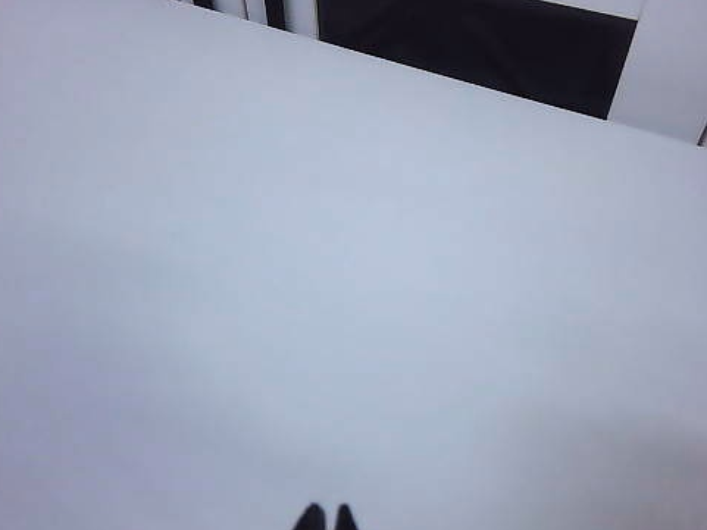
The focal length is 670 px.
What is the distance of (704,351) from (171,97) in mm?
382

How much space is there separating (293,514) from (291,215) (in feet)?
0.591

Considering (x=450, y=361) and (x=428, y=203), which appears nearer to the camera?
(x=450, y=361)

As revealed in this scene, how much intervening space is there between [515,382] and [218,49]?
35.1 centimetres

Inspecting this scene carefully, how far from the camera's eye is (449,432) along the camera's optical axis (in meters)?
0.315

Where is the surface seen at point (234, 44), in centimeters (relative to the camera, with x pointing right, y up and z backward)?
(-9.3, 17.3, -52.8)

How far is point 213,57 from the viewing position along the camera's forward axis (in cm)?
51.7

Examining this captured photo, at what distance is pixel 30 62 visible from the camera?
20.24 inches

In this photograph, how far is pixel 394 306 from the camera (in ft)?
1.188

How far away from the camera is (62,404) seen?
33.0cm

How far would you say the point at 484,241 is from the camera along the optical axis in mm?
391

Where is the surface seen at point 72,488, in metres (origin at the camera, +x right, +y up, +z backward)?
(-0.123, -0.098, -0.303)

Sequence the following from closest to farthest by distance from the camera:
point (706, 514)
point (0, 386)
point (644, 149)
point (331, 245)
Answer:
point (706, 514) < point (0, 386) < point (331, 245) < point (644, 149)

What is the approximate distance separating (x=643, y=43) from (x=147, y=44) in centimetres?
37.3

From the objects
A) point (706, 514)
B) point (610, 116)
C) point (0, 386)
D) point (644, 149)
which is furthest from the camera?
point (610, 116)

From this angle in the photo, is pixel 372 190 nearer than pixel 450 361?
No

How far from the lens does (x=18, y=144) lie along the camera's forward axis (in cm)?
45.3

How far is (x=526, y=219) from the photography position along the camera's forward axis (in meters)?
0.402

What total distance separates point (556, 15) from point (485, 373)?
295 millimetres

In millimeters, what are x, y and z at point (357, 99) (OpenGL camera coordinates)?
(3, 120, -481)

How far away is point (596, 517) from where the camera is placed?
288mm

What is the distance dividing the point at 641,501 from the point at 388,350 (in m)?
0.135
